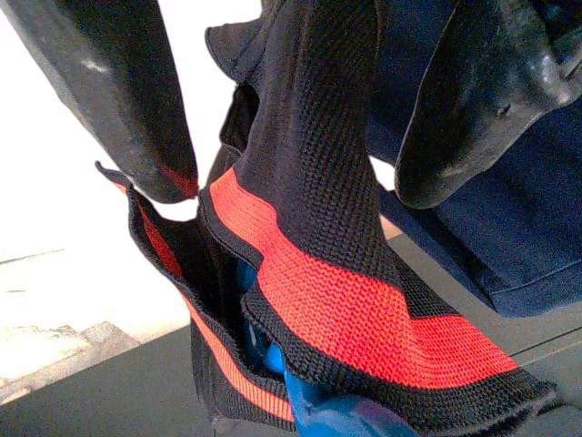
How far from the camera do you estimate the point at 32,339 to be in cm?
98.3

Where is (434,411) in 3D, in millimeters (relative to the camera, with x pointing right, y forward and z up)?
(24, 60, -31)

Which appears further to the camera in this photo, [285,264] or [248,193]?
[248,193]

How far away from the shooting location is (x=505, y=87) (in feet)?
0.197

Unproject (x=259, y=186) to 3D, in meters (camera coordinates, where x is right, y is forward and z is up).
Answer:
(-0.007, 0.081, 0.009)

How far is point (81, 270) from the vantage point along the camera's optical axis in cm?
90.1

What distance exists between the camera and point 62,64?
0.056 meters

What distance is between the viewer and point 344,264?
0.193 feet

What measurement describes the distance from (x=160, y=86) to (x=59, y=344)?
1.192 m

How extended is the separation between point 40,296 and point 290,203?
1.091 metres

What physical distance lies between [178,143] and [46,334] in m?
1.156

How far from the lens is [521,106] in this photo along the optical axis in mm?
60

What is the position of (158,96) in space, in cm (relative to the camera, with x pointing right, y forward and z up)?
(-2.5, 6.7, 2.4)

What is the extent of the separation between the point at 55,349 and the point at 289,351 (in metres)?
1.212

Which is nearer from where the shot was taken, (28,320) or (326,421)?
(326,421)

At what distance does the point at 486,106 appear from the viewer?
2.53 inches

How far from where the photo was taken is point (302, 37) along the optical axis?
0.218ft

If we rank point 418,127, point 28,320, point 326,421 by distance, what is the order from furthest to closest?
point 28,320 > point 418,127 > point 326,421

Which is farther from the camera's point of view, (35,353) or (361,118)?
(35,353)

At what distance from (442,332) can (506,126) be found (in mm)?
41

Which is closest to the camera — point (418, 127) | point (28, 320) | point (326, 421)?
point (326, 421)

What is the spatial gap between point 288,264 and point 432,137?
0.149ft

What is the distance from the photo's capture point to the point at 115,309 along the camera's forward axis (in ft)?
3.200
